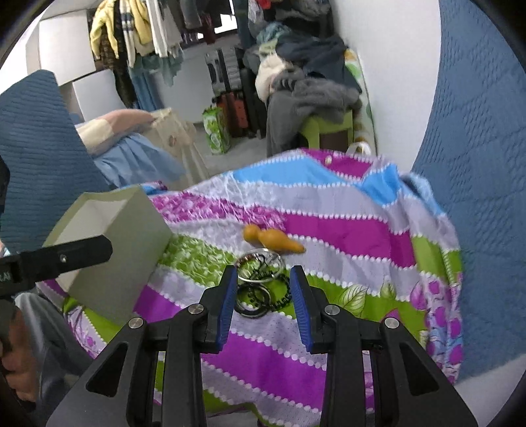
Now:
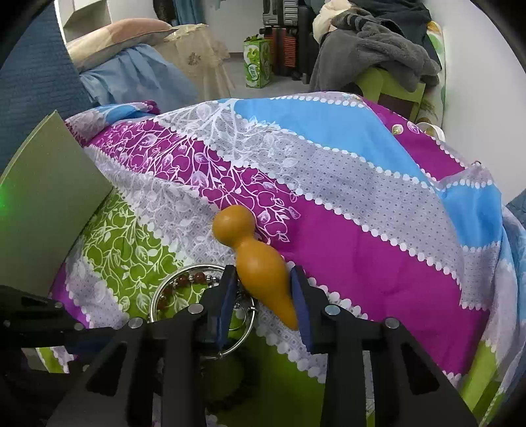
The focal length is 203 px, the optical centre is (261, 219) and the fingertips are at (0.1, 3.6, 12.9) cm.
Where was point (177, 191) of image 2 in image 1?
[226, 222]
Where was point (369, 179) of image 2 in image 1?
[315, 193]
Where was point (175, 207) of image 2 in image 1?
[226, 230]
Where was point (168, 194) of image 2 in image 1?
[220, 225]
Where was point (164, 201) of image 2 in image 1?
[219, 229]
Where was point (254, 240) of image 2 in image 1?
[271, 230]
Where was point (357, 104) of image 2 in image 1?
[300, 156]
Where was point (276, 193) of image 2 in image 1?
[272, 213]
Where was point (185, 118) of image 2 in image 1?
[208, 188]
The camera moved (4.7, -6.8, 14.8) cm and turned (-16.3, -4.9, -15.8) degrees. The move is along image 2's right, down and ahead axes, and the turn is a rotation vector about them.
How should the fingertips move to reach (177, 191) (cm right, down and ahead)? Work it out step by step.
Match in image 1: (226, 222)
Lens distortion: small
With the camera's turn undone = (226, 222) rotated by (16.3, 4.9, 15.8) degrees = (251, 156)
Parallax in x = 251 - 177 = 74 px
Pixels from centre = 251 - 261 = -10 px
Depth = (focal length · move right - pixels from centre · move ahead) / parallax = (203 · 4.7 - (-10) · 14.8) / 74 = (954.1 - (-148)) / 74 = 1102.1 / 74 = 14.9 cm
Right of the camera ≈ -6.6 cm
Down from the camera ≈ -2.2 cm
Offset = (right, down, depth) - fingertips = (-6.6, -2.2, 14.9) - (0.1, 3.6, 12.9) = (-6.7, -5.8, 2.0) cm
Is that point where the fingertips would close? no
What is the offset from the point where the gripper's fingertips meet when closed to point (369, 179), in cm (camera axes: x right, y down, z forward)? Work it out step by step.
Match in image 1: (315, 193)
Lens distortion: too large to triangulate
Depth ≈ 15.1 cm
Right of the camera ≈ 9.1 cm
Down from the camera ≈ -3.3 cm
Offset = (right, down, depth) - fingertips = (9.1, -3.3, 15.1) - (0.1, 3.6, 12.9) = (9.0, -6.9, 2.2) cm
Is that point where the fingertips would close? no
